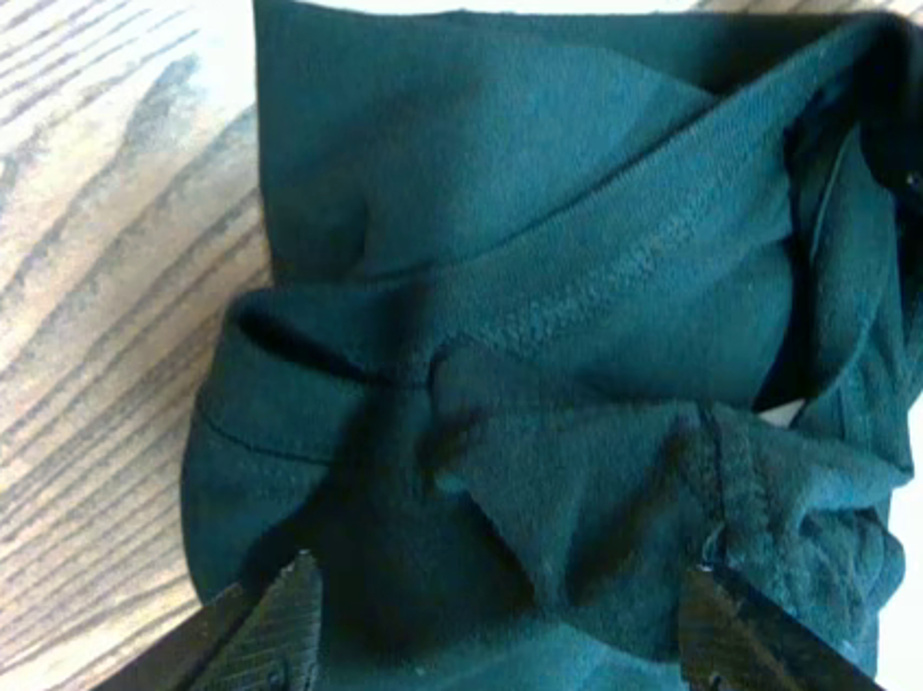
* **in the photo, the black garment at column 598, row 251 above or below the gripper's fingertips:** Above.
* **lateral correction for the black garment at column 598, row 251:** Right.
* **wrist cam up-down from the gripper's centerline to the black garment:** Up by 0.5 inches.
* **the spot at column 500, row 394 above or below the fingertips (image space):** Above.
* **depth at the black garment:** 7.2 inches.
